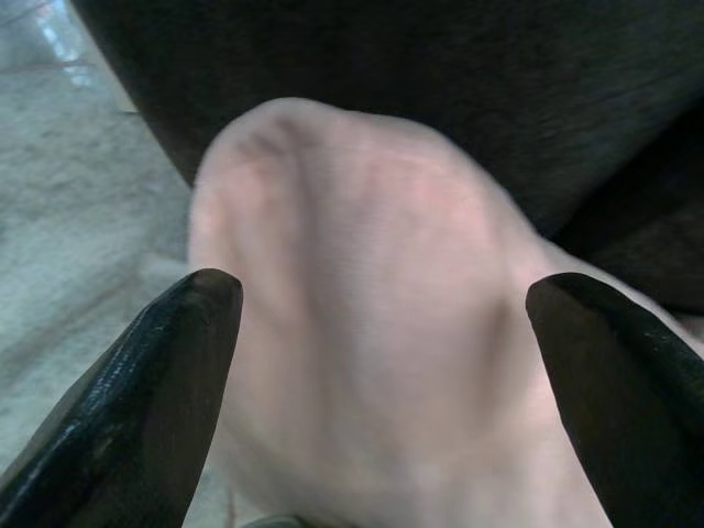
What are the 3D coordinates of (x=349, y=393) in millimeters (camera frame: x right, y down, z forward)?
(-1, 33, 113)

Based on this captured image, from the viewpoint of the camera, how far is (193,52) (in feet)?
0.454

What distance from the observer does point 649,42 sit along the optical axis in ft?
0.367

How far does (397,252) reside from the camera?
0.102 meters

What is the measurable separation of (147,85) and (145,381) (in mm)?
137

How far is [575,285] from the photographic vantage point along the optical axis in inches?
3.52

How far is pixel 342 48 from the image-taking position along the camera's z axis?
0.125m

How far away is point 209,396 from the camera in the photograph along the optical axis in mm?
78

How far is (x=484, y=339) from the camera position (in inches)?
4.28

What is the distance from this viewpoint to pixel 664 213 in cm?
15.2

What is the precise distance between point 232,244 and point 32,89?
0.560 m

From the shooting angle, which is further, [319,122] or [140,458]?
[319,122]

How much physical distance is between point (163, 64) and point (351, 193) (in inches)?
3.68

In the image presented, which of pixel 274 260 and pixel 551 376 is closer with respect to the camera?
pixel 551 376

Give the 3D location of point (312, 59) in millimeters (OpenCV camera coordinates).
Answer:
(-12, -60, 131)

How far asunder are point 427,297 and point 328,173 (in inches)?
1.45

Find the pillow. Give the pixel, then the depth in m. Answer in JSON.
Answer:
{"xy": [375, 298], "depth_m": 0.103}

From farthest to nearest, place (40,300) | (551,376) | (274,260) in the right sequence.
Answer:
(40,300) → (274,260) → (551,376)
